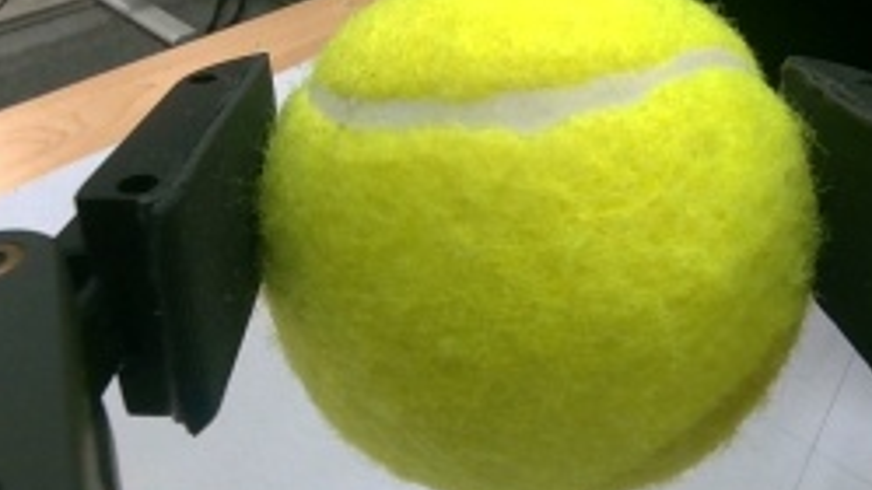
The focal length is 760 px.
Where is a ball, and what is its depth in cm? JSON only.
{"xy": [541, 229], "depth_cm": 5.7}
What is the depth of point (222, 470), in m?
0.29
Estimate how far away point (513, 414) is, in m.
0.06
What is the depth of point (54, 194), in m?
0.40
